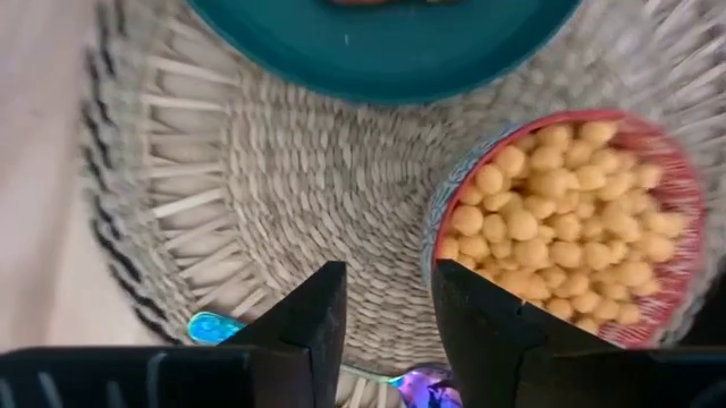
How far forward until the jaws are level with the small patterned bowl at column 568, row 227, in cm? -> 4.3cm from the fingertips.
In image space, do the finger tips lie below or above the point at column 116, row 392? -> The finger tips appear above the point at column 116, row 392 in the image.
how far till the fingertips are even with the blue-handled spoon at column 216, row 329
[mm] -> That'd be 59mm.
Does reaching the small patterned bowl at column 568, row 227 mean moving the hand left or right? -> Right, no doubt.
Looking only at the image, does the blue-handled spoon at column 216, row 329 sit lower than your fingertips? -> Yes.
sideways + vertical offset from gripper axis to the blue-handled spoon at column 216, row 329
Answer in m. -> Go 0.085m left and 0.070m down.
